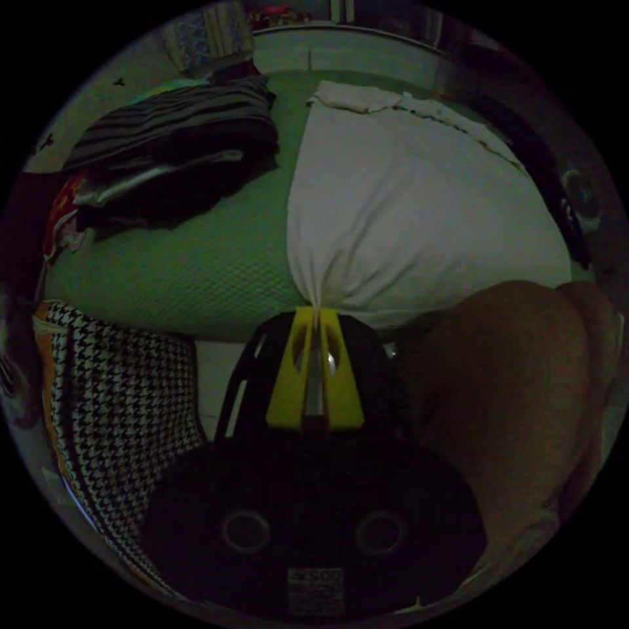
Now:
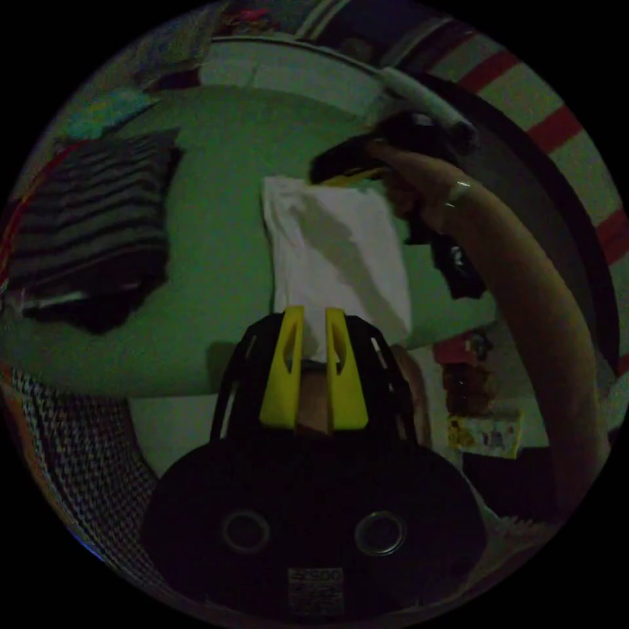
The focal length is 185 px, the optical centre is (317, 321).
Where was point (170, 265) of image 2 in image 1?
[283, 157]
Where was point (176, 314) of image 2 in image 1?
[292, 197]
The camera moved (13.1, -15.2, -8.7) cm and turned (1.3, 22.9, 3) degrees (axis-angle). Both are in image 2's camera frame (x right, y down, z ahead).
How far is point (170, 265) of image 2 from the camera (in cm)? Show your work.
In image 1: (283, 157)
Lens distortion: too large to triangulate
Estimated depth ≈ 28.1 cm
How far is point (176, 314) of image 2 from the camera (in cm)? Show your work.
In image 1: (292, 197)
Lens distortion: too large to triangulate
Estimated depth ≈ 28.0 cm
